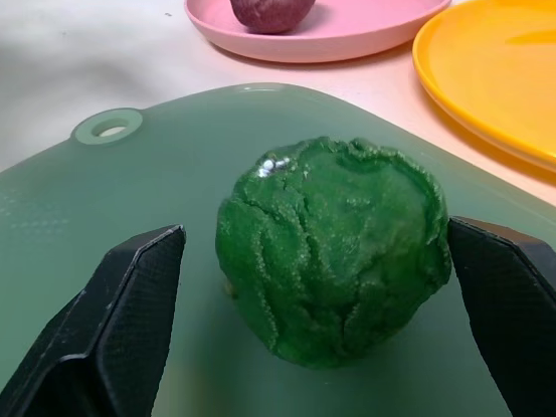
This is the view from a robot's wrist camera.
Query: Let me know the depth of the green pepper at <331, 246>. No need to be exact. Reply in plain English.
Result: It's roughly 3 in from the lens.
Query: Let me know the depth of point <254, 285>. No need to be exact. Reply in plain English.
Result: It's roughly 3 in from the lens.
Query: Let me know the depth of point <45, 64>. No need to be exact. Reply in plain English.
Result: It's roughly 11 in from the lens.
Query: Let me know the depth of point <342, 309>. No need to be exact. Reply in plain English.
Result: It's roughly 3 in from the lens.
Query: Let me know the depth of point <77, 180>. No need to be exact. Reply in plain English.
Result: It's roughly 7 in from the lens.
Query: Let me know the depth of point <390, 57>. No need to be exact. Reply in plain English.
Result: It's roughly 10 in from the lens.
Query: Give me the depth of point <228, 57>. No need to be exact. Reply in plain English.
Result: I'd say 10 in.
